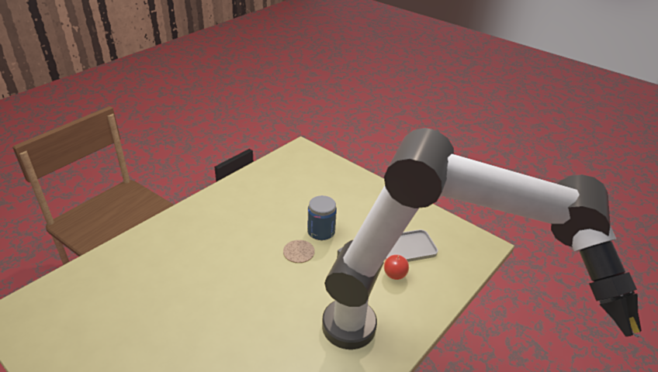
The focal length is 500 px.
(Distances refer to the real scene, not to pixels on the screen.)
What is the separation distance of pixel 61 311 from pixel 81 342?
11.4 centimetres

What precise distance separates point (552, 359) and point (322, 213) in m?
1.500

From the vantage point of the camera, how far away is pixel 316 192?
1.615 meters

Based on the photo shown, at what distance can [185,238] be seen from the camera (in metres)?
1.421

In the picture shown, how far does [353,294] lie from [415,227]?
1.677 feet

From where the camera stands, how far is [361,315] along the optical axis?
1.129m

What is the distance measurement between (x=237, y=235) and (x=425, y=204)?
2.429 feet

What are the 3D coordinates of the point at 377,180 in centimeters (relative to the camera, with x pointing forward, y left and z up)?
(168.0, -16.3, 1.7)

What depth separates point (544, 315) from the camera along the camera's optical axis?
2419 millimetres

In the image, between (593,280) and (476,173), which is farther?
(593,280)

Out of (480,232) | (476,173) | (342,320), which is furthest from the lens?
(480,232)

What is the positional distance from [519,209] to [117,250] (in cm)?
104.6

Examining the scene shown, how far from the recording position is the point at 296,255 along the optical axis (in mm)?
1380

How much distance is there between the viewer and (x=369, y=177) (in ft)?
5.562

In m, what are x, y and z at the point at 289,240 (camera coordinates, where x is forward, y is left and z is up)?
(1.431, 0.115, -0.157)

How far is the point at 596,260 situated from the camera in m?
0.916

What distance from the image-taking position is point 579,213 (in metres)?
0.911

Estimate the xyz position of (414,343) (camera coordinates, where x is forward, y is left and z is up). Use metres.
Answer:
(1.173, -0.202, -0.371)

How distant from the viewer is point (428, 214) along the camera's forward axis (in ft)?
5.093

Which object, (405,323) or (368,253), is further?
(405,323)

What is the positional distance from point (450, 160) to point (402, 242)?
0.622 metres

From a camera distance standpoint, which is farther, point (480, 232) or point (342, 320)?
point (480, 232)

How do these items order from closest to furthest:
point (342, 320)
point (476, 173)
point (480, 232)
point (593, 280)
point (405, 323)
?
point (476, 173), point (593, 280), point (342, 320), point (405, 323), point (480, 232)
